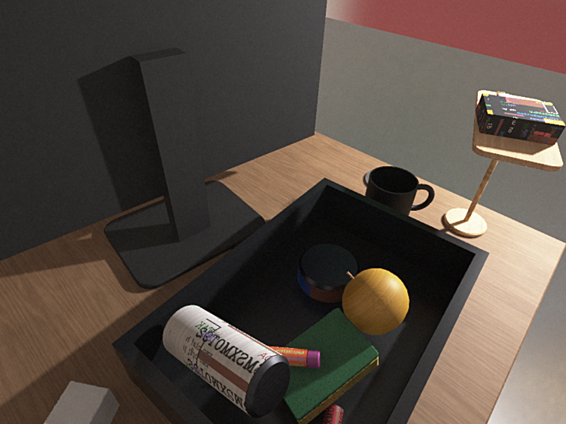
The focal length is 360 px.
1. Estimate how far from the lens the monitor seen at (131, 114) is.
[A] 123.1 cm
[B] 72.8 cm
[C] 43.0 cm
C
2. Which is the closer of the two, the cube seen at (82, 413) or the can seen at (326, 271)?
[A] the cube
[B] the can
A
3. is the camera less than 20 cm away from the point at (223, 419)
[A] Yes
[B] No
B
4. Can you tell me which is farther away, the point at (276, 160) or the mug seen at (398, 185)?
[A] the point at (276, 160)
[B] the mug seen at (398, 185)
A
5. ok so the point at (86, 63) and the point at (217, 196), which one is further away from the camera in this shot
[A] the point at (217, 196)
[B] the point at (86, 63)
A
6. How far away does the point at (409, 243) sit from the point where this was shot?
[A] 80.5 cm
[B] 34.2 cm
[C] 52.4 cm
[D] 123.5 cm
C
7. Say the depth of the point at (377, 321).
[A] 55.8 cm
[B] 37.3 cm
B
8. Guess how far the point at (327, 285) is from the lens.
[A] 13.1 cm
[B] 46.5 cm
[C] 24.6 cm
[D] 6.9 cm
B
